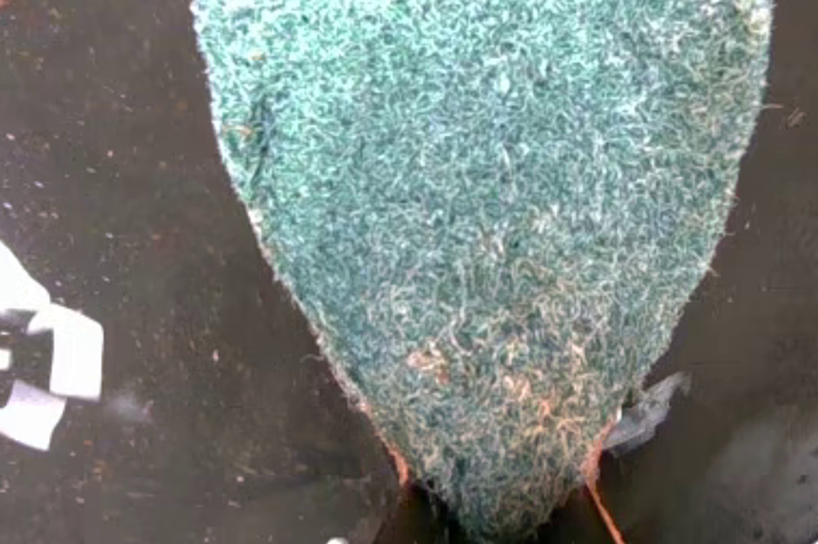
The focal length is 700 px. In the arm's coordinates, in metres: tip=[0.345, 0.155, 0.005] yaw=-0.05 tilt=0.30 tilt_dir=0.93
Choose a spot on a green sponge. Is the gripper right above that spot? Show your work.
Green sponge: pixel (486, 104)
Where the gripper would land: (491, 492)
Gap right in the image: about -0.004 m
Gap up in the image: about 0.052 m
Image right, in the arm's axes = (cos(yaw), sin(yaw)) = (cos(-0.05), sin(-0.05)) = (0.999, -0.050)
Image up, in the arm's axes = (-sin(yaw), cos(yaw)) = (0.050, 0.999)
Move = gap right * image right + gap up * image up = -0.004 * (0.999, -0.050) + 0.052 * (0.050, 0.999) = (-0.001, 0.052) m
Goal = tip + move = (0.345, 0.155) + (-0.001, 0.052) = (0.344, 0.207) m
Distance to move = sqrt((-0.001)^2 + 0.052^2) = 0.052 m
Lined up (within 0.02 m)? 0.052 >= 0.02, so no
